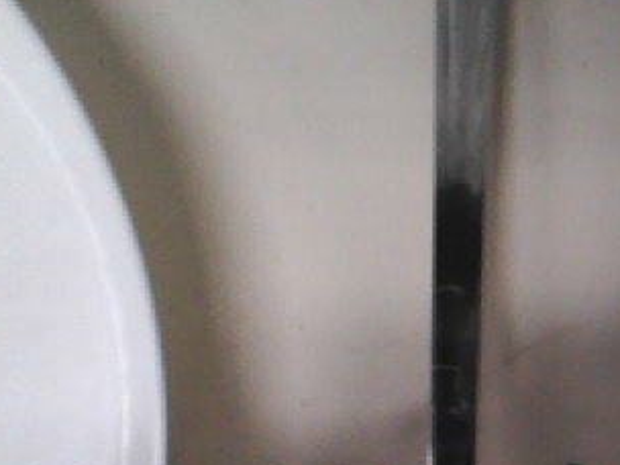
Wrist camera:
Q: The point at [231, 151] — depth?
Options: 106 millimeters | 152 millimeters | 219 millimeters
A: 152 millimeters
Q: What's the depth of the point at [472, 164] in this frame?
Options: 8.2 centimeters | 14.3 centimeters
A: 14.3 centimeters
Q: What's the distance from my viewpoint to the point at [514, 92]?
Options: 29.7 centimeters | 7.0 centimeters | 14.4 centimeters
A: 14.4 centimeters
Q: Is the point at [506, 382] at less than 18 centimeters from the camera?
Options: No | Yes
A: Yes
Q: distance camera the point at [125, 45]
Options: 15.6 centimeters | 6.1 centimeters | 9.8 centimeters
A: 15.6 centimeters
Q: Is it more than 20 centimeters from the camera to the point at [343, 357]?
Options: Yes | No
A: No
